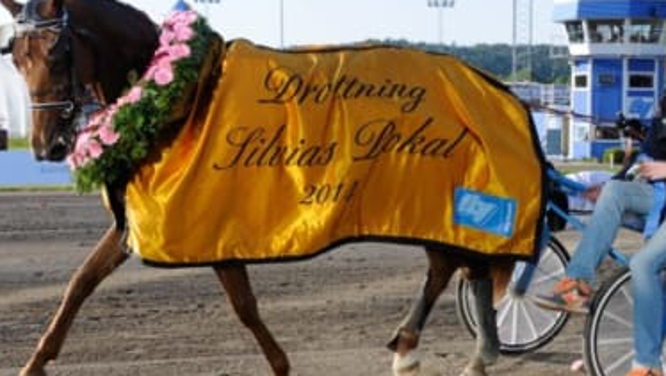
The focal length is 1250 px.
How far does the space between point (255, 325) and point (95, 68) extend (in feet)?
4.91

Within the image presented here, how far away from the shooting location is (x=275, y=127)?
6101mm

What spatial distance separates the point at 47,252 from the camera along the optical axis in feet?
42.4

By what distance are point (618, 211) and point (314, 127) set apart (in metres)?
1.60

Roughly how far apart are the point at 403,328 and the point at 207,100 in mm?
1643

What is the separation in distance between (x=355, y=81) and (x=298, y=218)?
2.55ft

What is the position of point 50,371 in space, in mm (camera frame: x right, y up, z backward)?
(-1590, -1033, -7021)

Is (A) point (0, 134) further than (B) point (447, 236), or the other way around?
(A) point (0, 134)

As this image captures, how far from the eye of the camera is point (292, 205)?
20.2ft

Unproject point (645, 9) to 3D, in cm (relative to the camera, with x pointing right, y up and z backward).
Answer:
(1285, 732, -5158)

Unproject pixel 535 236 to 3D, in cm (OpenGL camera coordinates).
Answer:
(106, -25, -657)

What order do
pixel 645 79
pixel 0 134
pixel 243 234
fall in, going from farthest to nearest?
pixel 645 79
pixel 0 134
pixel 243 234

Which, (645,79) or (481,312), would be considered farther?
(645,79)

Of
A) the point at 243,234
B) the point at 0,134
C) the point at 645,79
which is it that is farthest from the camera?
the point at 645,79

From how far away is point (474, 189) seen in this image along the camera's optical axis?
6421 mm

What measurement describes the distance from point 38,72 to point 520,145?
8.21 ft

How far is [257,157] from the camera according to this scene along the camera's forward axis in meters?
6.05

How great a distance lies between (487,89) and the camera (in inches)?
261

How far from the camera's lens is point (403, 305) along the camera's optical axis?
31.6ft

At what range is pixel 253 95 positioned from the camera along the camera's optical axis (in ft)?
20.1

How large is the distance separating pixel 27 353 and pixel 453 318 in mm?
3073

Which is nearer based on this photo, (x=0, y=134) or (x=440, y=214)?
(x=440, y=214)

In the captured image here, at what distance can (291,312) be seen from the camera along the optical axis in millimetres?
9276
